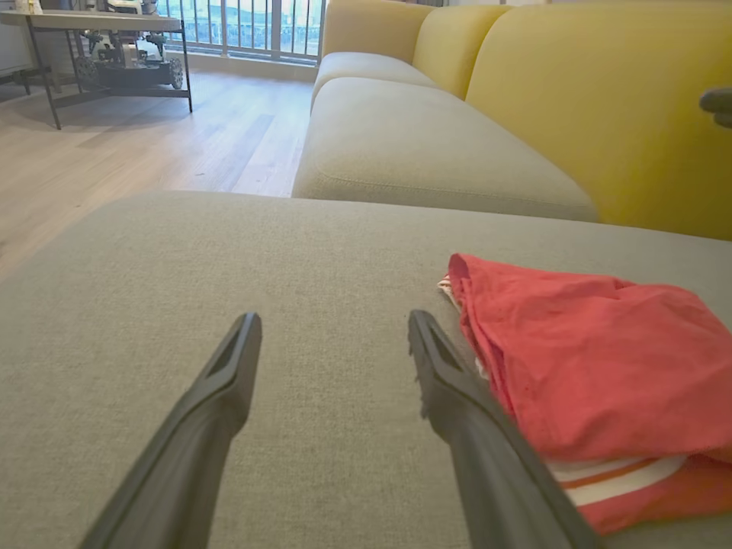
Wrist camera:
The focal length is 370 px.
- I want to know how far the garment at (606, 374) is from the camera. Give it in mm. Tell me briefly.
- 216 mm from the camera.
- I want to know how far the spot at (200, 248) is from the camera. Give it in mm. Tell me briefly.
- 327 mm from the camera.
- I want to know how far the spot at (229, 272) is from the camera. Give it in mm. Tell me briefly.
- 300 mm from the camera.
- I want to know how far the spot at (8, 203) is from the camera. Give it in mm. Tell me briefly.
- 1042 mm from the camera.
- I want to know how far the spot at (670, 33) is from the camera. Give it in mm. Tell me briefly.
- 676 mm from the camera.
